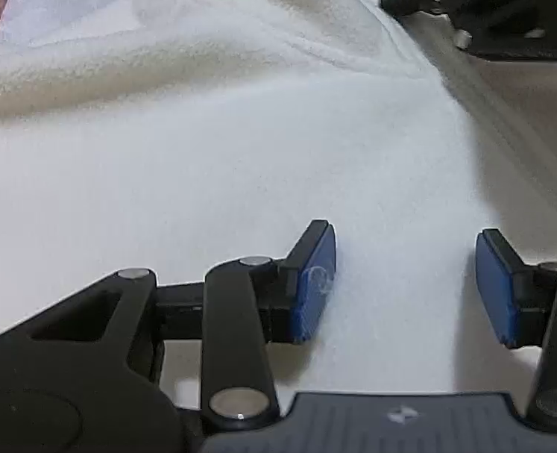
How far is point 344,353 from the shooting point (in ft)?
0.48

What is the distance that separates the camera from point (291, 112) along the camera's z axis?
0.646ft

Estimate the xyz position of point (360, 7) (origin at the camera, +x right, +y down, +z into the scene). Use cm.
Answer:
(3.2, -8.8, 21.5)

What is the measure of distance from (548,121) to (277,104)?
0.11 meters

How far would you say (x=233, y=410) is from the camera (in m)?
0.07

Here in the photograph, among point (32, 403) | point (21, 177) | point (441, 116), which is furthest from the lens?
point (441, 116)

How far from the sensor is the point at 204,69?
0.20 metres

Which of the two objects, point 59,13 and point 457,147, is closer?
point 457,147

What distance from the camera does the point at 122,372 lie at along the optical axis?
0.07m

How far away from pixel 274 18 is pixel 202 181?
75 millimetres

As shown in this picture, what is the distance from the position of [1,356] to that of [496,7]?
6.91 inches

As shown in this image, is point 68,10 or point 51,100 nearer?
point 51,100

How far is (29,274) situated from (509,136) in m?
0.17

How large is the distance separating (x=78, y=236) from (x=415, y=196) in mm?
106

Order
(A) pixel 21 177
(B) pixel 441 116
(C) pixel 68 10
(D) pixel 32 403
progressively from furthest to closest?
(C) pixel 68 10, (B) pixel 441 116, (A) pixel 21 177, (D) pixel 32 403

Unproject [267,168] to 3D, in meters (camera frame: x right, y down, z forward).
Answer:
(-0.004, -0.019, 0.183)

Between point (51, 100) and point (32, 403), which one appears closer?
point (32, 403)

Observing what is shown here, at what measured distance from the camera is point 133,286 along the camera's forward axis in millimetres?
99

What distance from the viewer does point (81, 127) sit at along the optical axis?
18.1 cm

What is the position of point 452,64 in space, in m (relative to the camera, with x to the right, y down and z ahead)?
(0.071, -0.066, 0.219)

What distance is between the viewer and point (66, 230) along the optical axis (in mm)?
163

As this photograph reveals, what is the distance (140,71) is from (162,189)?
46 mm

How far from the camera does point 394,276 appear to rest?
6.32 inches
